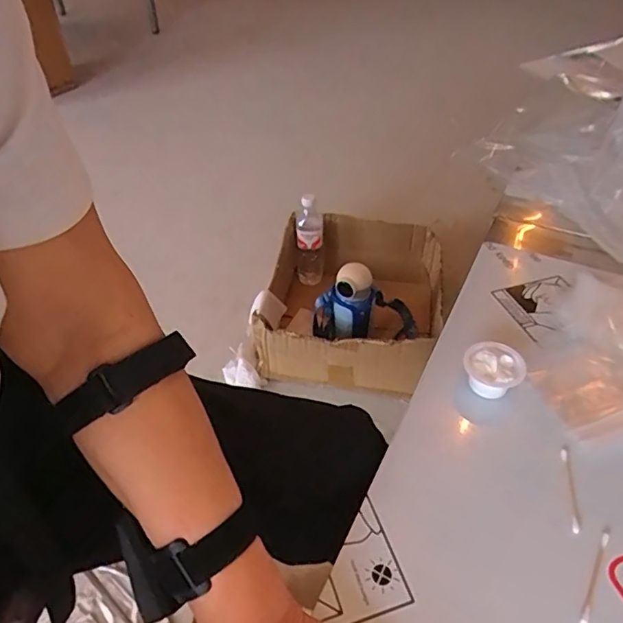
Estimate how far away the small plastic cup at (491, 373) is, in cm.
48.9
